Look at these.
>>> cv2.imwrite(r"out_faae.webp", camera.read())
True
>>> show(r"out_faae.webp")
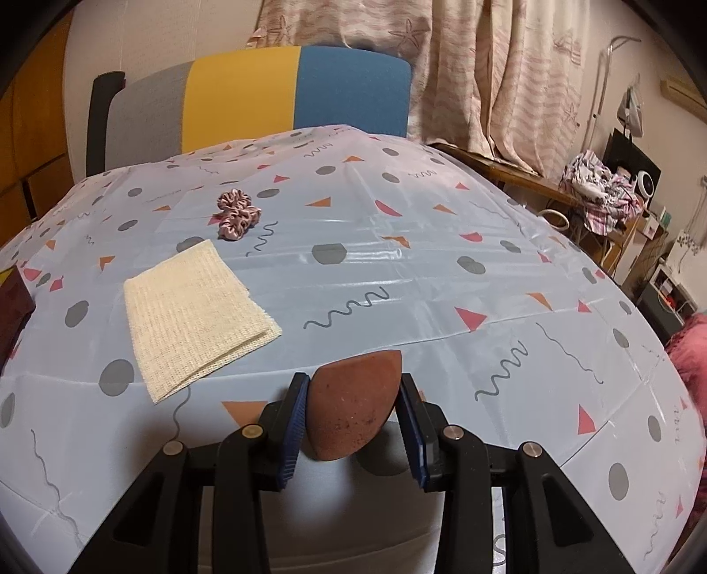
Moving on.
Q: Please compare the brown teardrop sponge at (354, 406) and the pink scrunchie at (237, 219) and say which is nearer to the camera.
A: the brown teardrop sponge
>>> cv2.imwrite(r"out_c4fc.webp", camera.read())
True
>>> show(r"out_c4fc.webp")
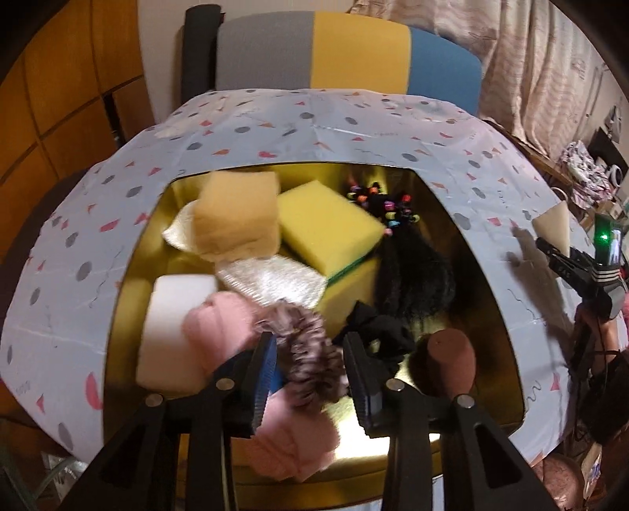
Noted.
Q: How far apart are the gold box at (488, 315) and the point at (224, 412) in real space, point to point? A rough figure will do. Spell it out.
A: nineteen centimetres
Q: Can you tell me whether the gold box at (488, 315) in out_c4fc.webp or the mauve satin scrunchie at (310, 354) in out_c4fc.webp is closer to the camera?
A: the mauve satin scrunchie
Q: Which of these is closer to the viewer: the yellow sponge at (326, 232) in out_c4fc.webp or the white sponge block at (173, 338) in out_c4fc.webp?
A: the white sponge block
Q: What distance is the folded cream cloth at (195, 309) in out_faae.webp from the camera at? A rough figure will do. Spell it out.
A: fifteen centimetres
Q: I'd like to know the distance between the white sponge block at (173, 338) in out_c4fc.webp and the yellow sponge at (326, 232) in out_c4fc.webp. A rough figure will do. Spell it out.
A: fifteen centimetres
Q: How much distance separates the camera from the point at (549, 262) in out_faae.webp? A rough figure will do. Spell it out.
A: twenty-nine centimetres
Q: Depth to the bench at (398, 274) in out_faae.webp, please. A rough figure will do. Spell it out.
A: twenty-two centimetres
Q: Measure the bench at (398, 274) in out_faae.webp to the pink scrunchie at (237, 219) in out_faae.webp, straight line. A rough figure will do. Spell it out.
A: sixteen centimetres
